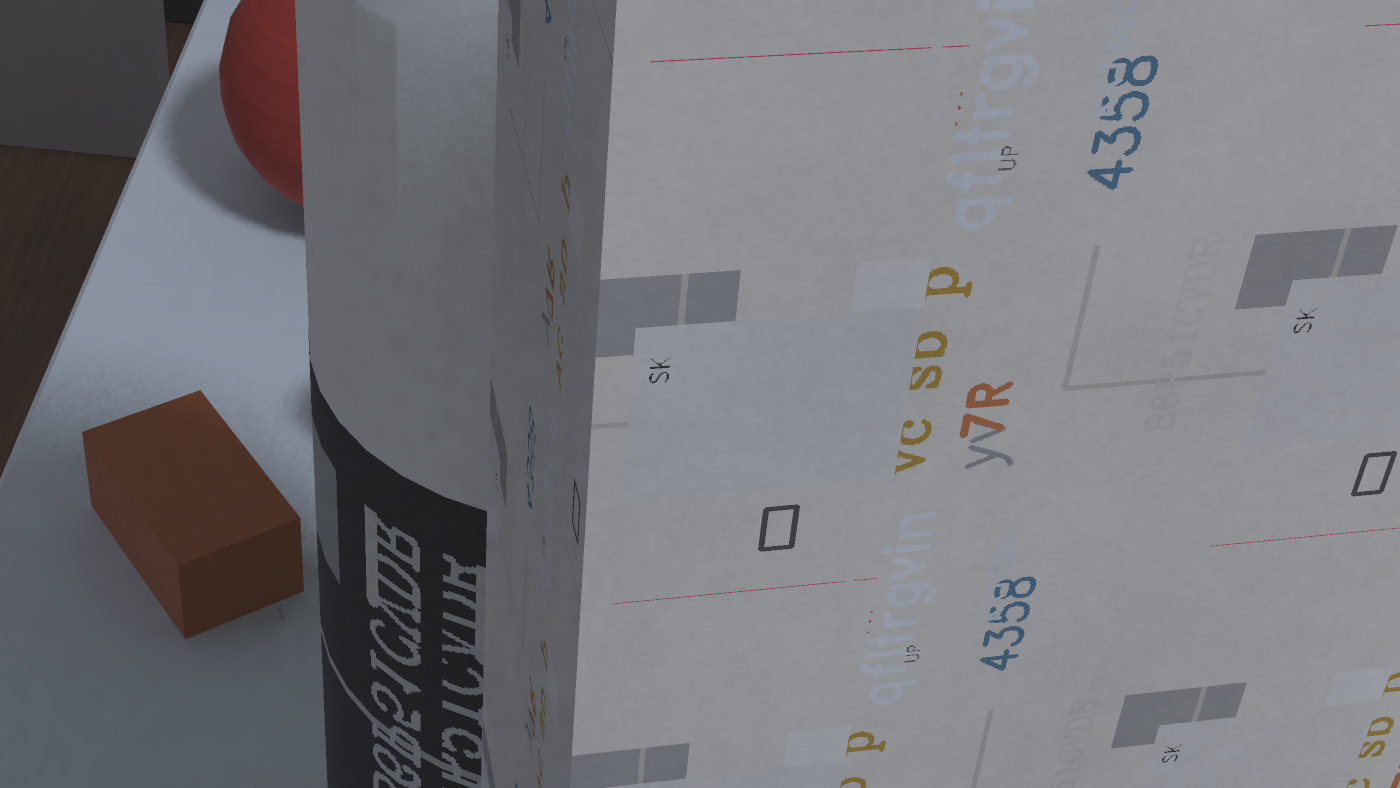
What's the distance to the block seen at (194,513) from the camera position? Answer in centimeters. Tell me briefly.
Estimated at 52.9 cm.
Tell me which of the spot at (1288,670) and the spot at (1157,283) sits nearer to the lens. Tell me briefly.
The spot at (1157,283) is closer.
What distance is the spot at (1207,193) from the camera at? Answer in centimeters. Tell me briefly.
It's about 19.5 cm away.
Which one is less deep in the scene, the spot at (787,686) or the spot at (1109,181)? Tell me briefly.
The spot at (1109,181) is the nearer one.
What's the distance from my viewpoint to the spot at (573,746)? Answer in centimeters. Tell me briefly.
Maybe 22.4 cm.
